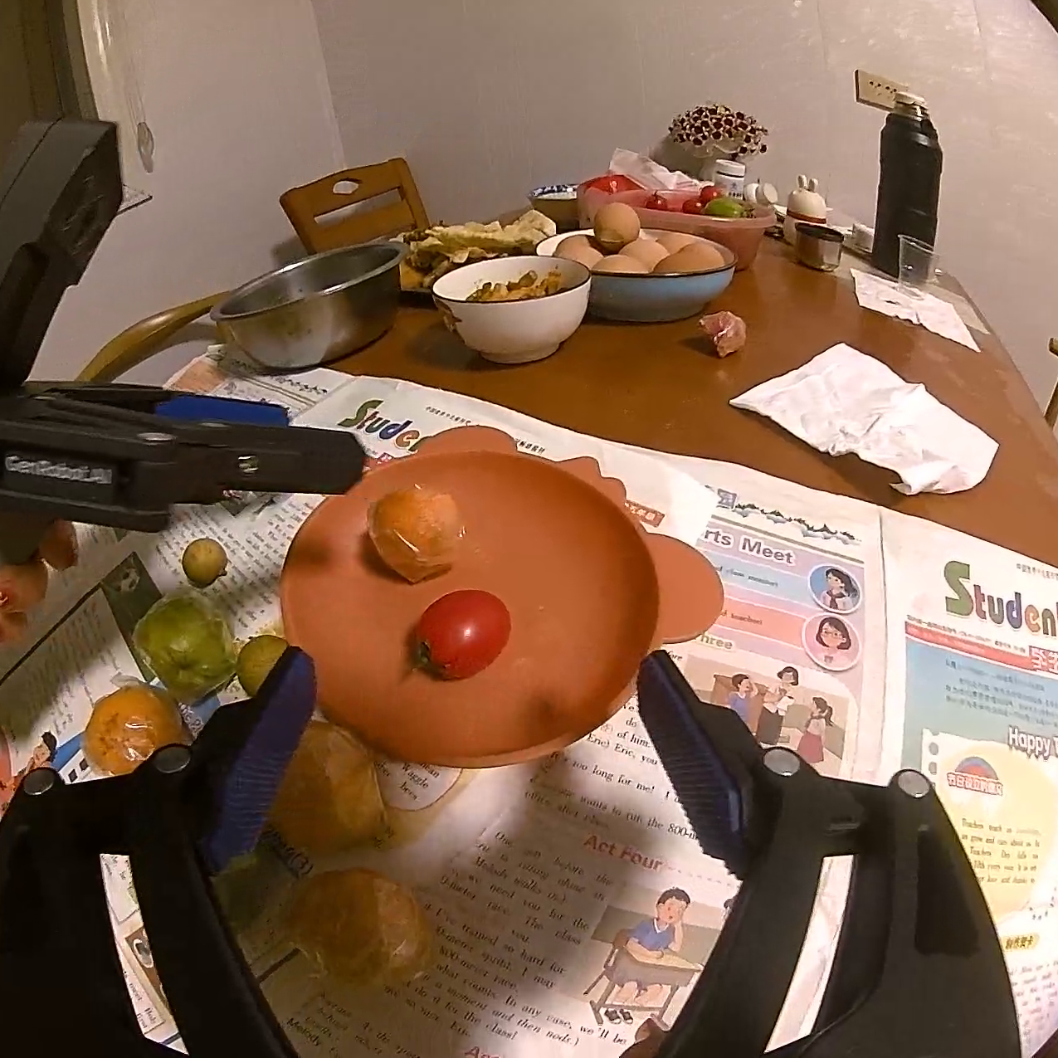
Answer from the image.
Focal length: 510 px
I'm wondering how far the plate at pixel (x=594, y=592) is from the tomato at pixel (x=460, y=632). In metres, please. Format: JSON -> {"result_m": 0.057}
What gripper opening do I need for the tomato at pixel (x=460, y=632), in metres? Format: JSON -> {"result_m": 0.032}
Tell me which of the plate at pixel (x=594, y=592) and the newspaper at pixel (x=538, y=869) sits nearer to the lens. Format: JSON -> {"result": "newspaper"}
